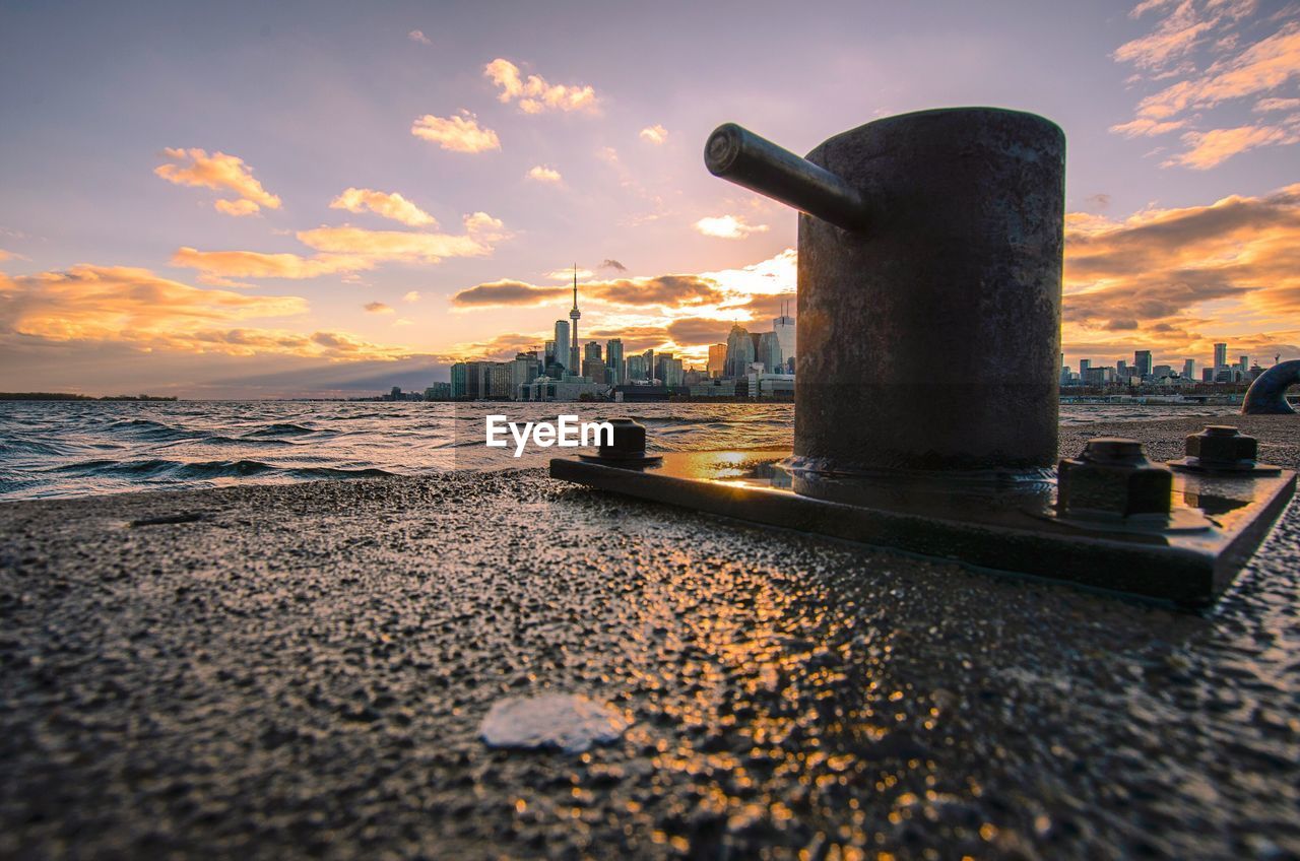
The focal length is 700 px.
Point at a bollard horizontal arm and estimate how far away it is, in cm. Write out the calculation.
Location: (783, 177)
Endpoints: (709, 140), (867, 217)
Size in the image = √((867 - 709)² + (217 - 140)²) = 176 px
True size ≈ 8.3 cm
Depth = focal length · true size / size in the image = 700 · 8.3 / 176 = 33.0 cm
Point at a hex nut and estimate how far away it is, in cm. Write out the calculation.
Location: (1113, 480)
Endpoints: (1057, 477), (1173, 482)
Size in the image = √((1173 - 1057)² + (482 - 477)²) = 116 px
True size ≈ 4.5 cm
Depth = focal length · true size / size in the image = 700 · 4.5 / 116 = 27.2 cm
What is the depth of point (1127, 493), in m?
0.266
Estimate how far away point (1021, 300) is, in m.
0.372
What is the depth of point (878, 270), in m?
0.381
